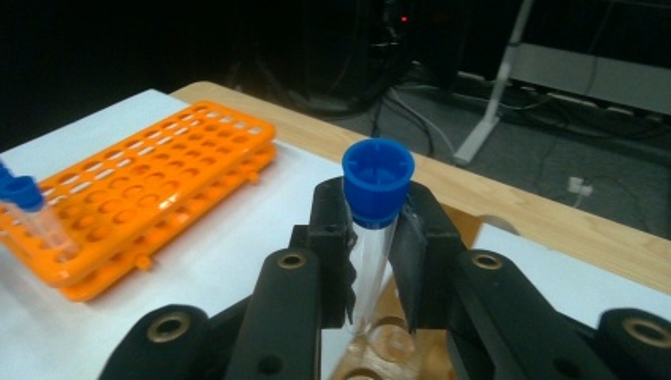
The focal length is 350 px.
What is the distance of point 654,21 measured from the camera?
1.34 metres

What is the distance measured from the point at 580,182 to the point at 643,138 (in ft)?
1.76

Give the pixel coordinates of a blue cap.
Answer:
(377, 181)

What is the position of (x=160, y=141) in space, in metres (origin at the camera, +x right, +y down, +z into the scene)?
(-0.186, -0.051, 0.366)

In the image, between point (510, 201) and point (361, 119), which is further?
point (361, 119)

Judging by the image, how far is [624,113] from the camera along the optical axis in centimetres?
170.6

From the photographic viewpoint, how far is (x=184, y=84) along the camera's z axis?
141.3cm

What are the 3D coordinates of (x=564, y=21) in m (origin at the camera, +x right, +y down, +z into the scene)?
(0.999, -0.732, 1.486)

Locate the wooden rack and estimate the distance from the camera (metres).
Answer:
[391, 347], 0.164 metres

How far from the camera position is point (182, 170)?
0.33m

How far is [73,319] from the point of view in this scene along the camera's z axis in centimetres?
26.6

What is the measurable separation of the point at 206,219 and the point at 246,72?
136.5cm

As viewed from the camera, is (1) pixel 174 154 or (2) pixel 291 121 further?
(2) pixel 291 121

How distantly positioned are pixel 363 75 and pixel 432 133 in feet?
1.40

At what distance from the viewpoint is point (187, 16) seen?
1.32 m

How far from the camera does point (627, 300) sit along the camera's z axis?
27.7cm

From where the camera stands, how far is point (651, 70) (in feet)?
3.95

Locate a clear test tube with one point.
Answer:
[372, 274]

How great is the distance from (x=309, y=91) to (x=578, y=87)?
43.97 inches

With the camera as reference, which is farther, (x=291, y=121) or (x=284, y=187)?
(x=291, y=121)
